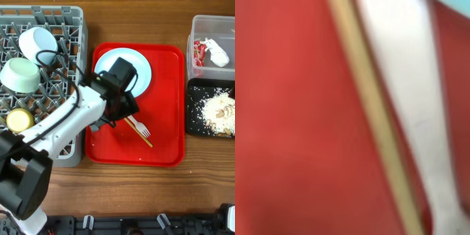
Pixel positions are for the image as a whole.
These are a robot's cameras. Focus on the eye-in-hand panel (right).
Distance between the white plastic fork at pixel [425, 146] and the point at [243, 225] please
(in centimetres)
roughly 7.8 cm
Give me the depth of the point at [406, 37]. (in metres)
It's about 0.140 m away.
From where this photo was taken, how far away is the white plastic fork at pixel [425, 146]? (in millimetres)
About 157 mm from the camera.
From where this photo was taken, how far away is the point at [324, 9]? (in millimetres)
The camera is 138 mm from the point at [324, 9].
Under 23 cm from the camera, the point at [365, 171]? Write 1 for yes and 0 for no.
1
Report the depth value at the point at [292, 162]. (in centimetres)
Depth: 15.4 cm.
